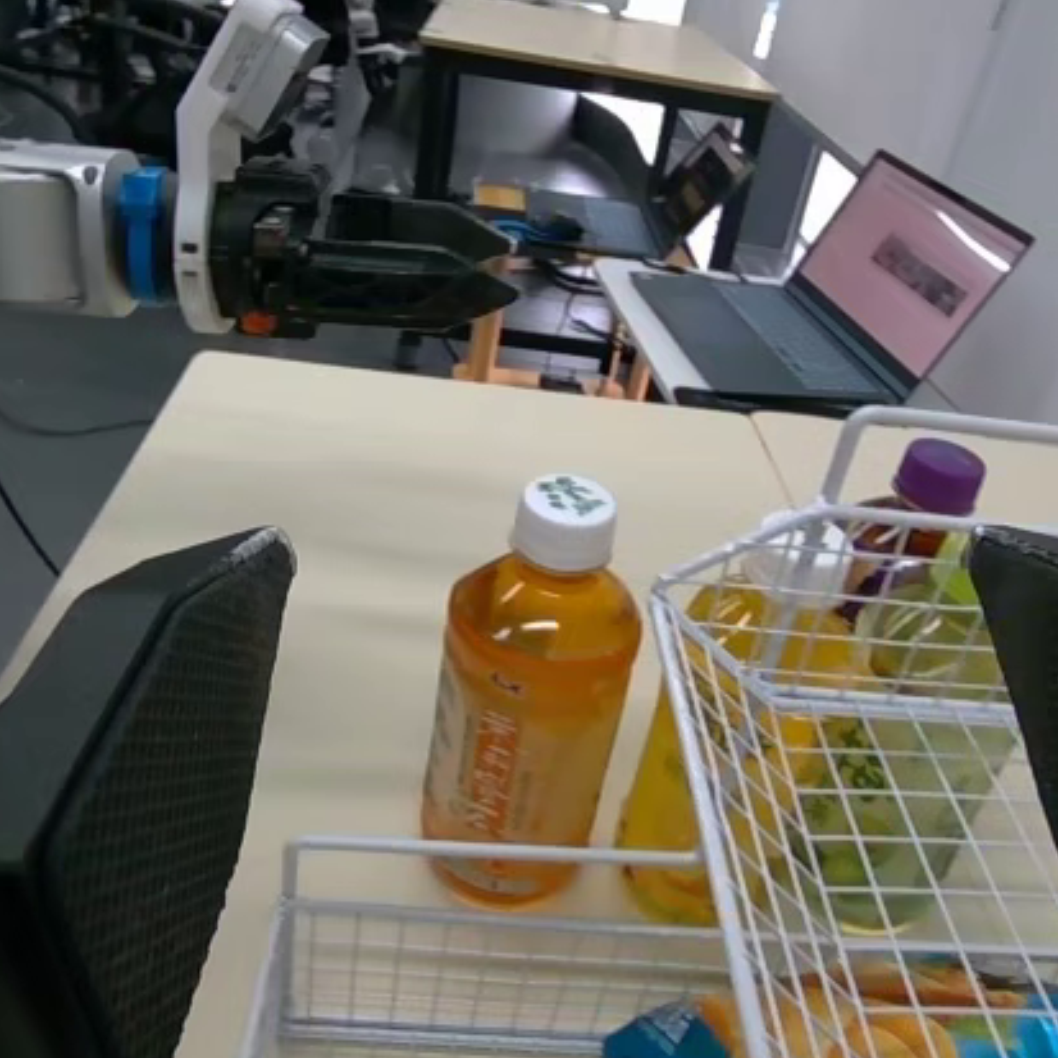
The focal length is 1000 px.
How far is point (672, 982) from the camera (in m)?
0.353
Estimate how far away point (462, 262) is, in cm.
37.0
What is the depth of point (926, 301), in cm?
102.1
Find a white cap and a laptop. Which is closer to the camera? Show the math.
White cap: at (564, 526), depth ~ 31.5 cm
Laptop: at (910, 257), depth ~ 106.8 cm
Depths: 31.5 < 106.8
Answer: white cap
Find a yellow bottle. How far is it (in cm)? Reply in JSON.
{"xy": [815, 659], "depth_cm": 31.6}
